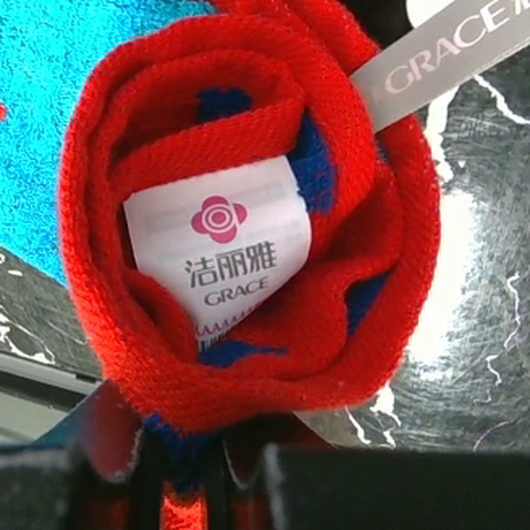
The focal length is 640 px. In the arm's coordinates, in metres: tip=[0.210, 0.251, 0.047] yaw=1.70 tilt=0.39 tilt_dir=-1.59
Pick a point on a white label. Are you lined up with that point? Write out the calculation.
White label: pixel (223, 235)
Where the gripper would land: (239, 223)
Error right in the image: about 0.013 m (as if seen from straight overhead; perspective puts the point's pixel left of the landing spot)
Error up in the image: about 0.047 m
Image right, in the arm's axes = (cos(yaw), sin(yaw)) = (cos(1.70), sin(1.70)) = (-0.129, 0.992)
Image up, in the arm's axes = (-sin(yaw), cos(yaw)) = (-0.992, -0.129)
Move = error right * image right + error up * image up = 0.013 * (-0.129, 0.992) + 0.047 * (-0.992, -0.129) = (-0.048, 0.007) m
Goal = tip + move = (0.210, 0.251) + (-0.048, 0.007) = (0.162, 0.258) m
Distance to move = sqrt((-0.048)^2 + 0.007^2) = 0.049 m
Lined up (within 0.02 m)? 0.049 >= 0.02, so no
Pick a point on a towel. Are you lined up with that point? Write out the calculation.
Towel: pixel (47, 36)
Where the gripper would land: (239, 223)
Error right in the image: about -0.043 m
Error up in the image: about 0.053 m
Image right, in the arm's axes = (cos(yaw), sin(yaw)) = (cos(1.70), sin(1.70)) = (-0.129, 0.992)
Image up, in the arm's axes = (-sin(yaw), cos(yaw)) = (-0.992, -0.129)
Move = error right * image right + error up * image up = -0.043 * (-0.129, 0.992) + 0.053 * (-0.992, -0.129) = (-0.047, -0.049) m
Goal = tip + move = (0.210, 0.251) + (-0.047, -0.049) = (0.163, 0.202) m
Distance to move = sqrt((-0.047)^2 + (-0.049)^2) = 0.068 m
Lined up (within 0.02 m)? 0.068 >= 0.02, so no
